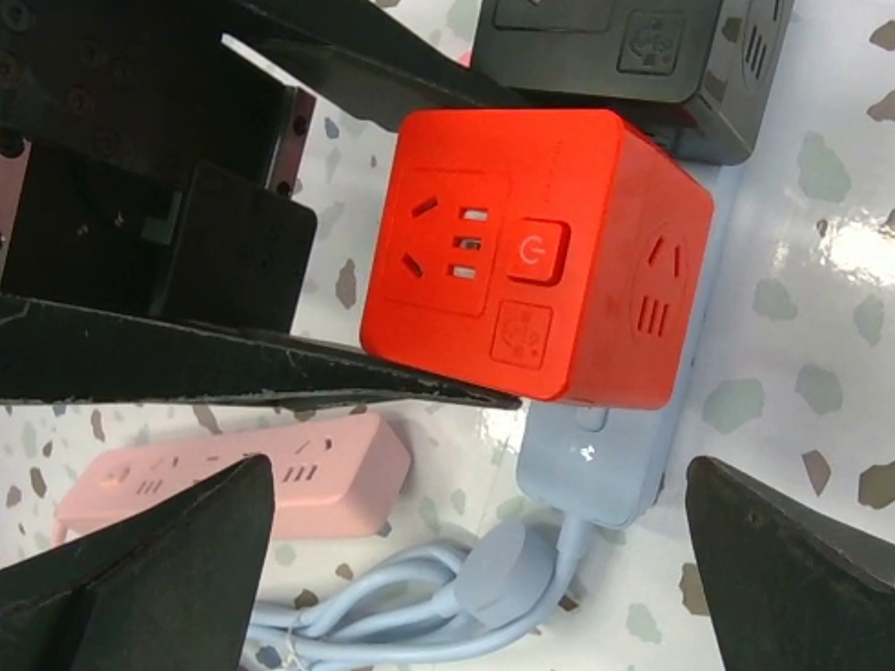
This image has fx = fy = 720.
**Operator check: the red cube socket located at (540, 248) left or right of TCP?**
My answer: right.

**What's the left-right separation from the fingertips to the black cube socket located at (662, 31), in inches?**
Just about 1.5 inches to the right.

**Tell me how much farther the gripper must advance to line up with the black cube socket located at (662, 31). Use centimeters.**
That'd be 7.3 centimeters.

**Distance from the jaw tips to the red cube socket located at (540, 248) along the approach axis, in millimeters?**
31 millimeters in the pointing direction.

